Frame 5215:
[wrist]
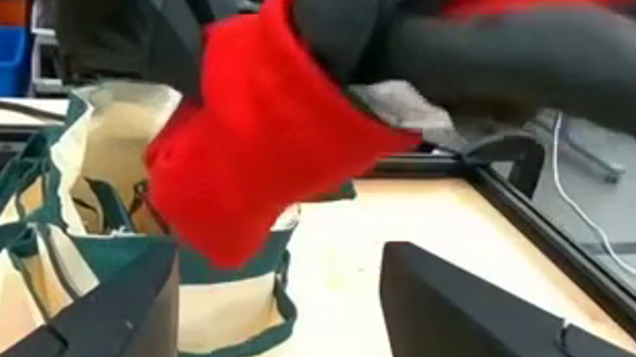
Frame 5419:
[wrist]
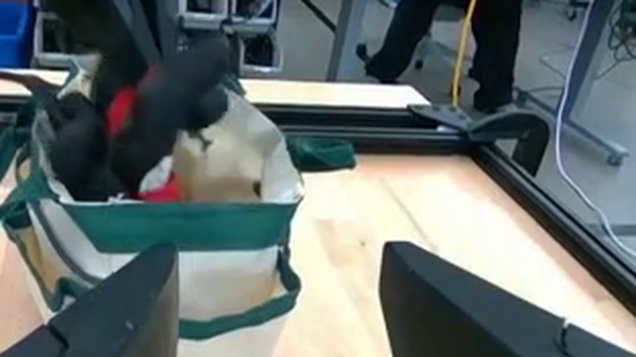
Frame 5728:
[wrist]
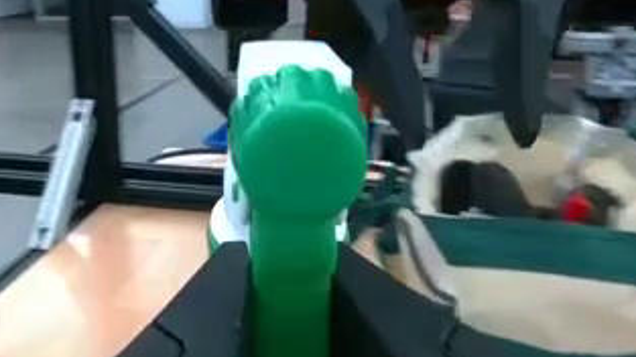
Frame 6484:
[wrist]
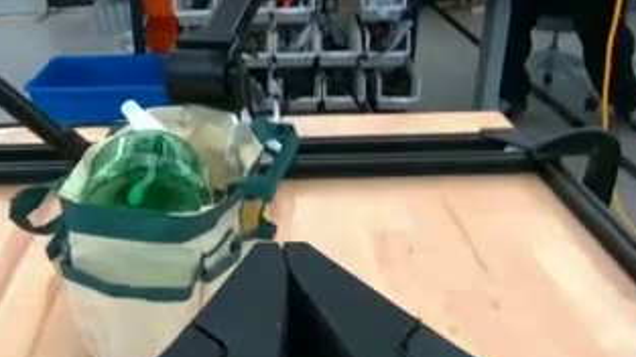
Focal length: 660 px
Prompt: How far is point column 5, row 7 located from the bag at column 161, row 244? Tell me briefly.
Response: About 446.1 centimeters, straight-line.

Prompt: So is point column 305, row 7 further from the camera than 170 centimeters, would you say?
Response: yep

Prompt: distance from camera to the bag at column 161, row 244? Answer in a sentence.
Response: It's about 39.3 centimeters away.

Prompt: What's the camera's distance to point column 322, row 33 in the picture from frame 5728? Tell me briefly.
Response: Roughly 26.8 centimeters.

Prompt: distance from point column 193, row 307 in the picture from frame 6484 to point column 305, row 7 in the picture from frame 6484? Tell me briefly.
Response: About 196.3 centimeters, straight-line.

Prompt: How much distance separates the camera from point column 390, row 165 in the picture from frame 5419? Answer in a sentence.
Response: The camera is 66.1 centimeters from point column 390, row 165 in the picture from frame 5419.

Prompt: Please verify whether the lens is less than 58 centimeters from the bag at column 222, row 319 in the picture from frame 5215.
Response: yep

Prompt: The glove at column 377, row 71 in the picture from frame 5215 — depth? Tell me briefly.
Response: Looks like 16.8 centimeters.

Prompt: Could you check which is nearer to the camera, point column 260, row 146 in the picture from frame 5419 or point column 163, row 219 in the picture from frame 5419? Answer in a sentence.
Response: Point column 163, row 219 in the picture from frame 5419 is closer.

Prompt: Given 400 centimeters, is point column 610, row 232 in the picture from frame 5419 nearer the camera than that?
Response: yep

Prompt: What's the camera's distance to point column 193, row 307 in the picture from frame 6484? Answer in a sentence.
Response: Its depth is about 41.8 centimeters.

